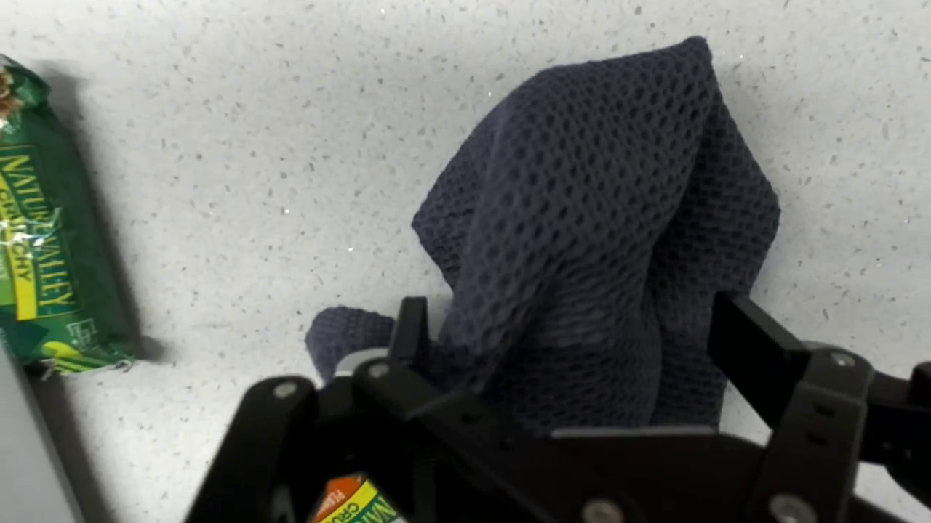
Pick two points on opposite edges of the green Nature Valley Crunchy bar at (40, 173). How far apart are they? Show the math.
Actual size ~ 12.5 cm
Edges: (19, 63), (78, 372)
Size in pixels = sqrt((78 - 19)**2 + (372 - 63)**2) = 315 px
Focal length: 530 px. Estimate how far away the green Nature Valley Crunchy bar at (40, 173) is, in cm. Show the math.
Distance = focal length * actual size / size in pixels = 530 * 12.5 / 315 = 21.0 cm
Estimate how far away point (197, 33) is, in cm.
20.5
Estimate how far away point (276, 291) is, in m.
0.23
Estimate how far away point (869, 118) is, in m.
0.22
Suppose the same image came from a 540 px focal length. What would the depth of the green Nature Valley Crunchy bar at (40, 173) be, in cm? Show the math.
Distance = focal length * actual size / size in pixels = 540 * 12.5 / 315 = 21.4 cm
